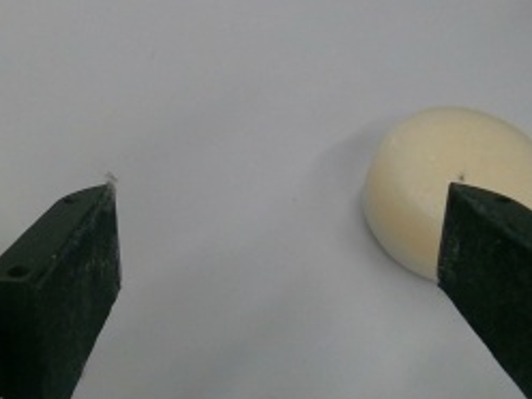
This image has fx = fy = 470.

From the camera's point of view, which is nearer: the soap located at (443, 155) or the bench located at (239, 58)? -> the soap
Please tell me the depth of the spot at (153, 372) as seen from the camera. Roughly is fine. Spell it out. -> six inches
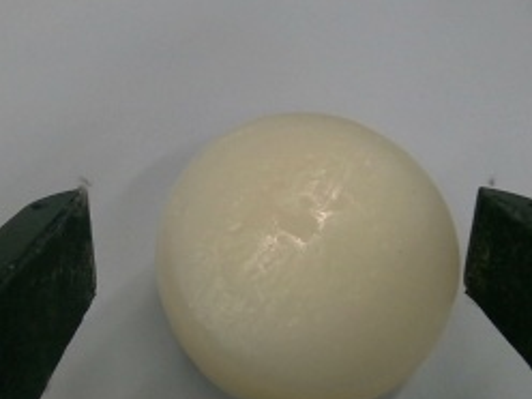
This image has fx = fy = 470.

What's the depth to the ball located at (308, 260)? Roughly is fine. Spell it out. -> four inches
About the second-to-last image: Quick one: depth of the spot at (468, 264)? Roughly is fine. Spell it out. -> four inches
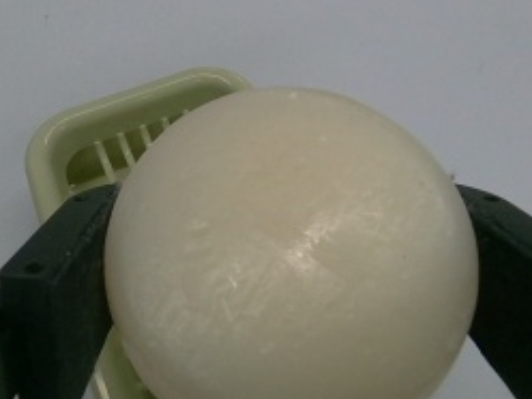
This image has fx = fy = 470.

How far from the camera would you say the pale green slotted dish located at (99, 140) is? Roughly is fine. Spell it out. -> six inches
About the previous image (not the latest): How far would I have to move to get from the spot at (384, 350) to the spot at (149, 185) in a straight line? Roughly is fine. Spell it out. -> three inches
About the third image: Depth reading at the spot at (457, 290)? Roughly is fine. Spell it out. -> three inches
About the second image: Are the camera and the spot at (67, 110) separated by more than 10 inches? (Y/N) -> N
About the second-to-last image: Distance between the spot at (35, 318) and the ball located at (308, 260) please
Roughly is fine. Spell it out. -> two inches
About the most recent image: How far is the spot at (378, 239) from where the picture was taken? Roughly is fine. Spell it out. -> three inches
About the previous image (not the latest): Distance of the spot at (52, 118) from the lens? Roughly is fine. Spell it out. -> six inches
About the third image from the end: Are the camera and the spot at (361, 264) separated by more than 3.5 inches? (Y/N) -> Y
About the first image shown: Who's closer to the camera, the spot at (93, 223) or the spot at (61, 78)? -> the spot at (93, 223)
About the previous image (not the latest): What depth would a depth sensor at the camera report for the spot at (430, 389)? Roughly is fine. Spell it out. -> five inches
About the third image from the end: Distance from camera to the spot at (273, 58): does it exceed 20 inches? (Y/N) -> N
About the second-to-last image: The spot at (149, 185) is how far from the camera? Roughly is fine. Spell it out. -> five inches
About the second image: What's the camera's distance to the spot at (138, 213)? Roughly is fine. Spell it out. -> five inches
